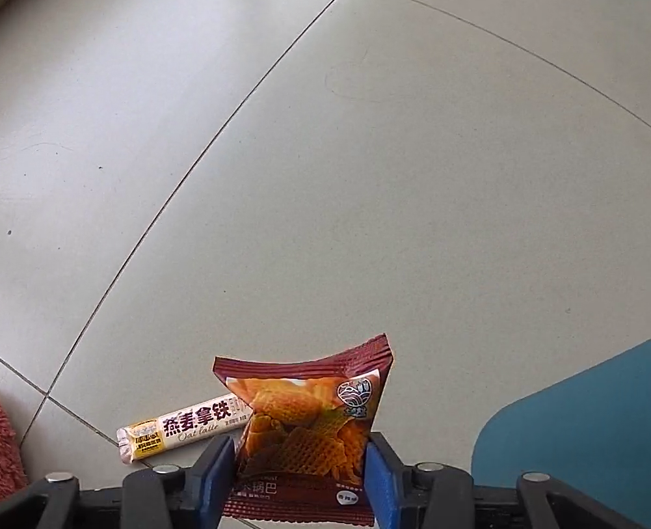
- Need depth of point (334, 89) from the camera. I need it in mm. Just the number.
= 466
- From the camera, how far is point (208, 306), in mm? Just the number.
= 370
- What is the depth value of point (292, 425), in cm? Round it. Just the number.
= 12
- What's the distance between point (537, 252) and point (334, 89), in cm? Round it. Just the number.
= 25
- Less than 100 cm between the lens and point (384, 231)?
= Yes
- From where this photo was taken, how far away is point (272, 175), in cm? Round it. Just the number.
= 42
